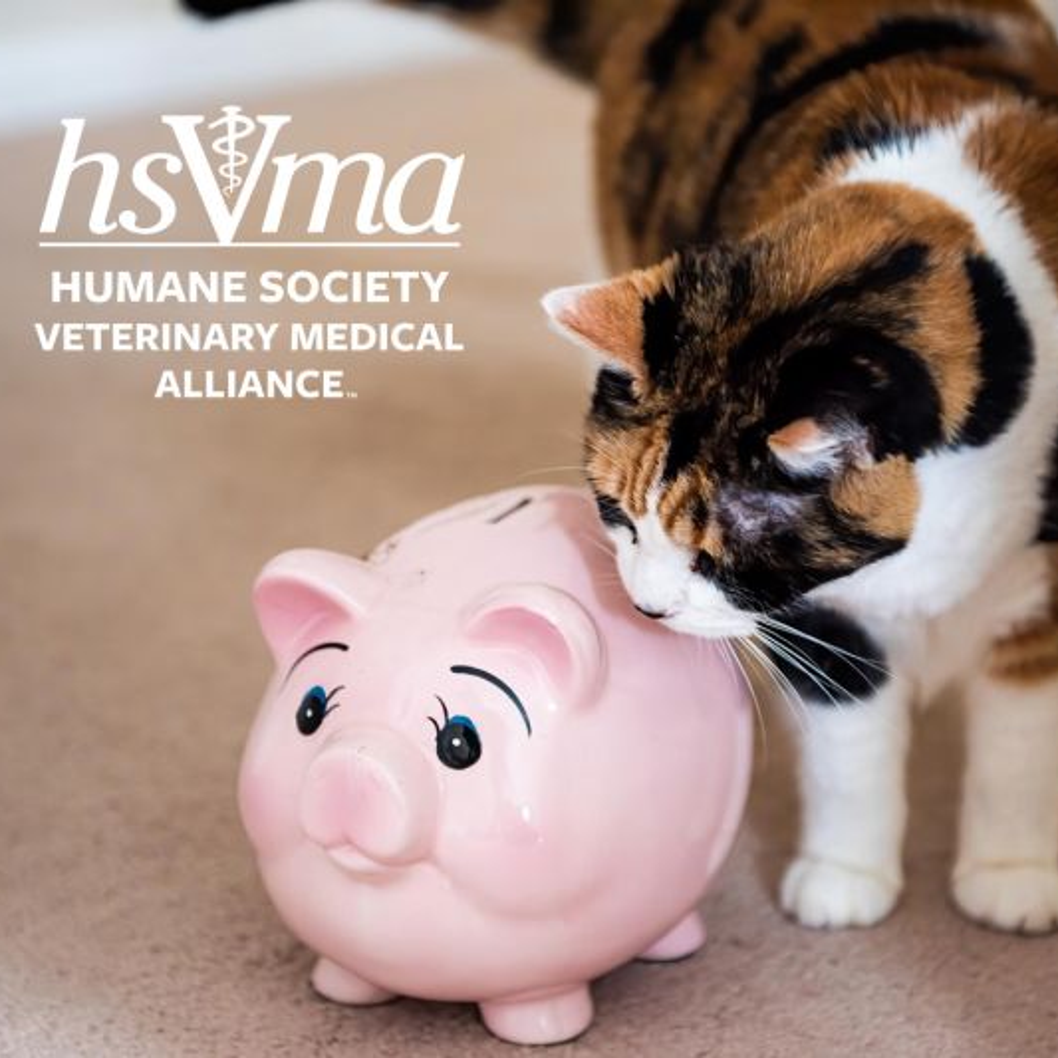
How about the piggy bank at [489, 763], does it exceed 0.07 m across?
yes
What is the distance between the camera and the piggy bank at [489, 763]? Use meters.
0.847 m
